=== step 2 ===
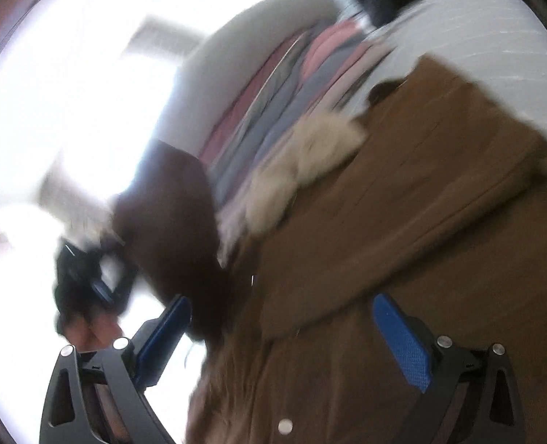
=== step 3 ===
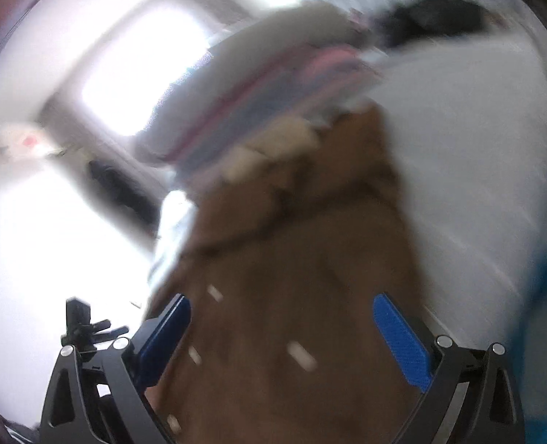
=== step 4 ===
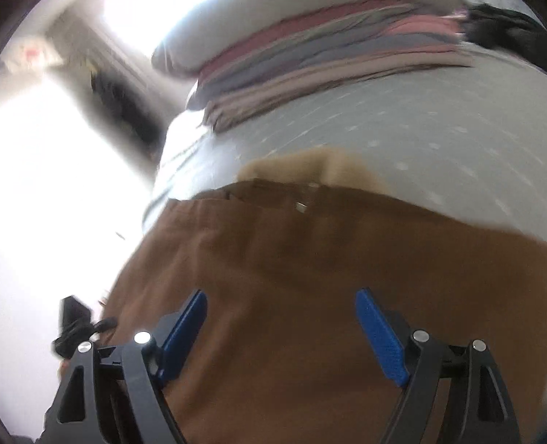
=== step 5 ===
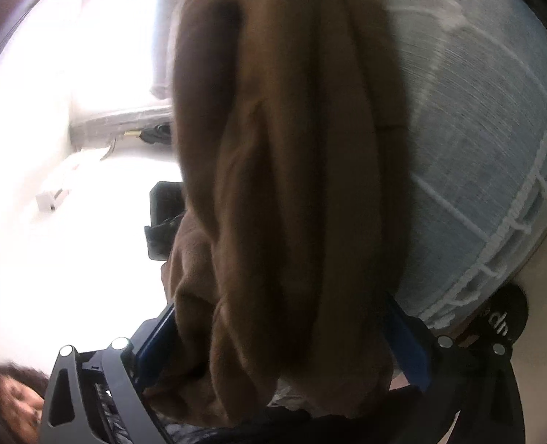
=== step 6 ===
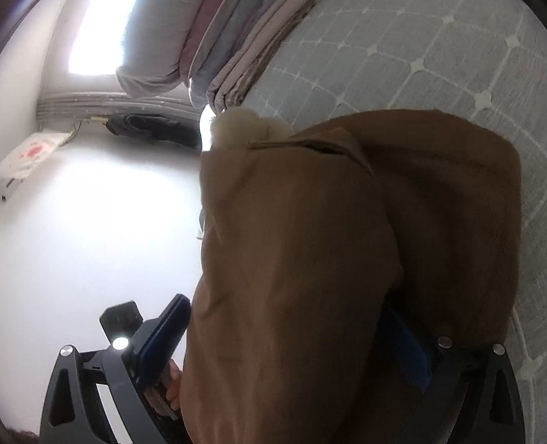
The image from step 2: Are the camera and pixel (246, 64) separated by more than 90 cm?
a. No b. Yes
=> a
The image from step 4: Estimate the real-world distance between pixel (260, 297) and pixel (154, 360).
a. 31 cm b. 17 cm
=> b
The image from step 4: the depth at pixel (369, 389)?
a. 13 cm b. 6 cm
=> a
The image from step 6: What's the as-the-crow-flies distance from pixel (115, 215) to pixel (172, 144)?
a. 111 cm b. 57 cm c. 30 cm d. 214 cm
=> a
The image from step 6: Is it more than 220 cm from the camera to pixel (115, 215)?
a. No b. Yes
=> a
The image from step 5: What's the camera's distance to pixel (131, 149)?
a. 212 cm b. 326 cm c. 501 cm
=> a
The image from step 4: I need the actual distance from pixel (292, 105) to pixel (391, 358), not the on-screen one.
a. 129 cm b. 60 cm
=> b
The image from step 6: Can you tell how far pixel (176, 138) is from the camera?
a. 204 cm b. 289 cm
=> a
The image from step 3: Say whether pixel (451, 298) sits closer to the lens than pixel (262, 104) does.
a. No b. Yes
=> b
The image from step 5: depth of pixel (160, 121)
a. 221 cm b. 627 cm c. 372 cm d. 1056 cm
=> a
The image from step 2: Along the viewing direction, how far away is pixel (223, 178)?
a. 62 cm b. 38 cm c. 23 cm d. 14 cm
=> a
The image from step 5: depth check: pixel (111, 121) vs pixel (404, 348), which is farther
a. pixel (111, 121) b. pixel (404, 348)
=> a
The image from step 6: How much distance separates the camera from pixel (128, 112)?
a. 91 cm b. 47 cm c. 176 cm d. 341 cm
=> c
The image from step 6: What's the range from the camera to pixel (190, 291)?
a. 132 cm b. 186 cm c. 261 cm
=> a
